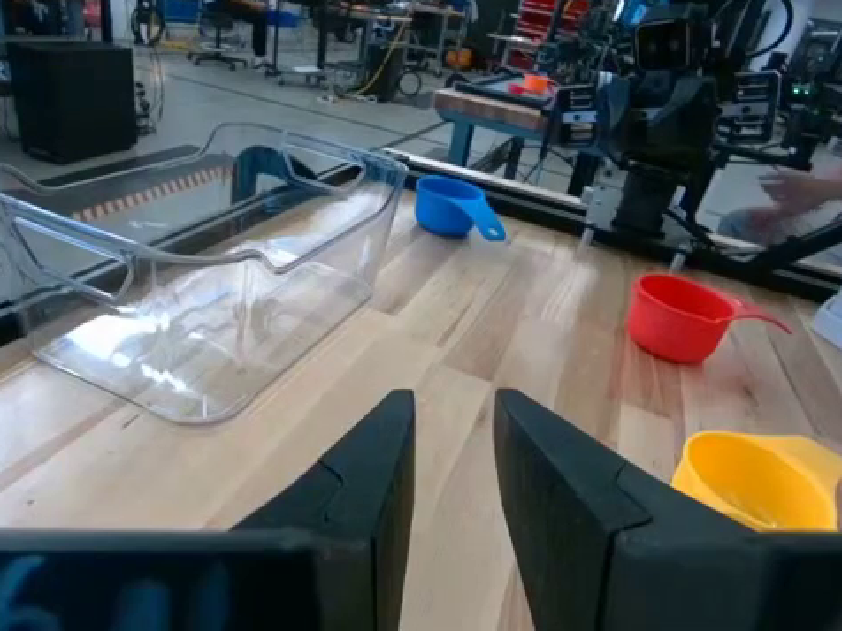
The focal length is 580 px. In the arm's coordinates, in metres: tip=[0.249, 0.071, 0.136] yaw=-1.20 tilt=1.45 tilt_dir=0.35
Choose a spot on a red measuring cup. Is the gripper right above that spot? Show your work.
Red measuring cup: at (681, 313)
Going straight down, the gripper lands: below the image
Error right in the image ~ 0.217 m
Error up in the image ~ 0.308 m
Image right, in the arm's axes = (cos(yaw), sin(yaw)) = (cos(-1.20), sin(-1.20)) = (0.362, -0.932)
Image up, in the arm's axes = (-sin(yaw), cos(yaw)) = (0.932, 0.362)
Move = error right * image right + error up * image up = 0.217 * (0.362, -0.932) + 0.308 * (0.932, 0.362) = (0.366, -0.091) m
New position = tip + move = (0.249, 0.071) + (0.366, -0.091) = (0.615, -0.020) m
Distance to move = sqrt(0.366**2 + (-0.091)**2) = 0.377 m
Lined up (within 0.02 m)? 0.377 >= 0.02, so no
